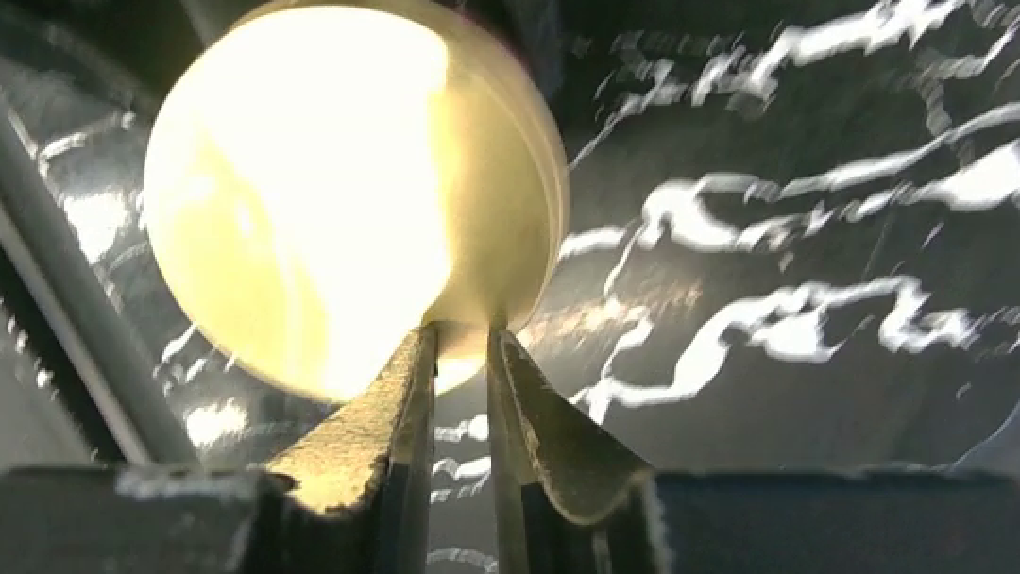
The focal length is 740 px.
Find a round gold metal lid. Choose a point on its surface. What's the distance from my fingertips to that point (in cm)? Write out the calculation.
Where the fingertips would meet: pixel (459, 342), depth: about 14.9 cm
Round gold metal lid: pixel (354, 182), depth: about 13.9 cm
Forward = object depth - fingertip depth = 13.9 - 14.9 = -1.0 cm
Right of the fingertips: about -2.0 cm
Down from the fingertips: about -3.1 cm
Straight-line distance = sqrt(forward^2 + right^2 + down^2) = sqrt((-1.0)^2 + (-2.0)^2 + (-3.1)^2) = 3.8 cm
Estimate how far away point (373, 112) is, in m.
0.133
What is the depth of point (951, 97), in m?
0.179
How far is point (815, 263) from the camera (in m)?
0.200
